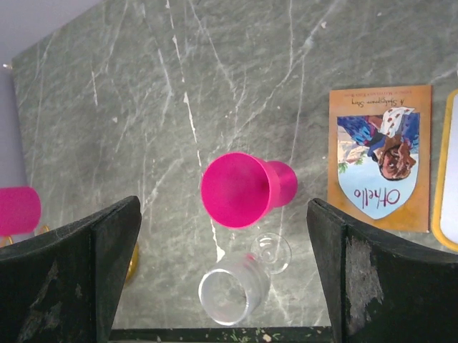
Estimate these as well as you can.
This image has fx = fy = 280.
Question: What forward distance along the tool axis separates the fingertips from the pink cup at pixel [242, 186]?
Answer: ~141 millimetres.

Question: To grab the pink cup at pixel [242, 186], do I steer left or right?
Answer: Right.

